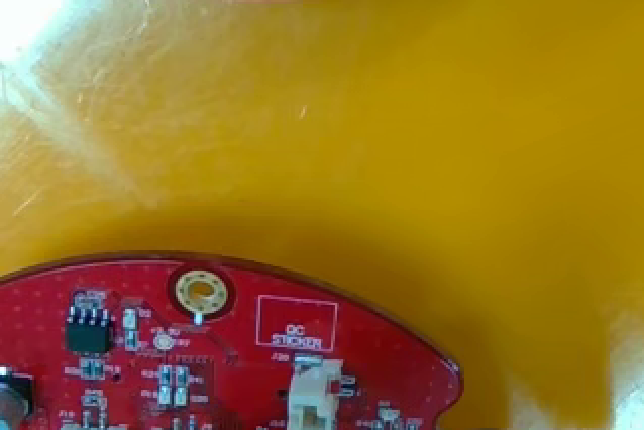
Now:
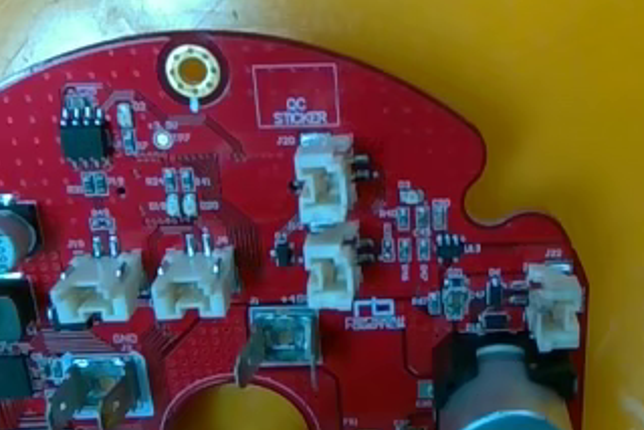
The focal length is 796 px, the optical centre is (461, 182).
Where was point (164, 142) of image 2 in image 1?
[164, 344]
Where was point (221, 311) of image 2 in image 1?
out of view
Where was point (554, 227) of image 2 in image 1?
out of view
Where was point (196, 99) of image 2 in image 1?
[201, 315]
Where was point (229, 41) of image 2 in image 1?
[239, 272]
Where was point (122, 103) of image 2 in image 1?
[128, 309]
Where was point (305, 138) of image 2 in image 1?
[299, 359]
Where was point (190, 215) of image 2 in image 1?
[180, 404]
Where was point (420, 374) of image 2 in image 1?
out of view
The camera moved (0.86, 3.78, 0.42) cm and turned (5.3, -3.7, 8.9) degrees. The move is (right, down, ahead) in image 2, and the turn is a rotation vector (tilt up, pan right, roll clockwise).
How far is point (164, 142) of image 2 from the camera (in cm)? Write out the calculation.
In image 1: (164, 344)
Lens distortion: small
Without the rotation = (164, 344) rotated by (-5.3, 3.7, -8.9) degrees = (248, 459)
Parallax in y = 459 - 142 = 317 px
Pixels from centre = 459 - 182 = 277 px
Depth = (focal length * move down - pixels from centre * move ahead) / parallax = (796 * 3.78 - 277 * 0.42) / 317 = (3008.88 - 116.34) / 317 = 2892.54 / 317 = 9.1 cm
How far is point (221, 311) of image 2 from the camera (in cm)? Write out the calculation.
In image 1: out of view, so can't triangulate
Depth: about 9.1 cm
